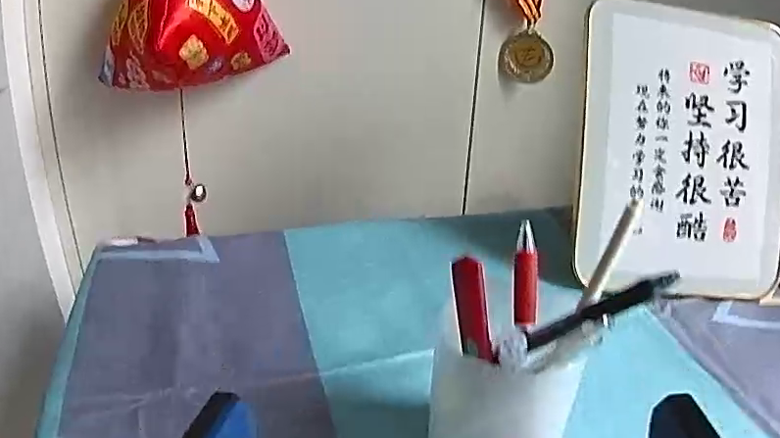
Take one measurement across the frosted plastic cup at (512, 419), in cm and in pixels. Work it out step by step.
Actual span ≈ 6.5 cm
Endpoints: (430, 414), (566, 423)
Span in pixels = √((566 − 430)² + (423 − 414)²) = 136 px
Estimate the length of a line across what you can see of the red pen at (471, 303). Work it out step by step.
Actual span ≈ 4.5 cm
Endpoints: (465, 256), (478, 358)
Span in pixels = √((478 − 465)² + (358 − 256)²) = 103 px
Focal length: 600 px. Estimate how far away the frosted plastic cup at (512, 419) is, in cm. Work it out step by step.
Depth = focal length × actual span ÷ span in pixels = 600 × 6.5 ÷ 136 = 28.7 cm
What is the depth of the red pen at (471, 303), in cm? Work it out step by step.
Depth = focal length × actual span ÷ span in pixels = 600 × 4.5 ÷ 103 = 26.2 cm
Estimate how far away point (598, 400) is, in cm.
36.6
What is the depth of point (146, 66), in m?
0.485
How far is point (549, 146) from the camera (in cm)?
80.4
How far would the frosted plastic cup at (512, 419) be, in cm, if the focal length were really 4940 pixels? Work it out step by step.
Depth = focal length × actual span ÷ span in pixels = 4940 × 6.5 ÷ 136 = 236.1 cm
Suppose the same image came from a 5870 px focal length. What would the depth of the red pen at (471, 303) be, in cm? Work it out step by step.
Depth = focal length × actual span ÷ span in pixels = 5870 × 4.5 ÷ 103 = 256.5 cm
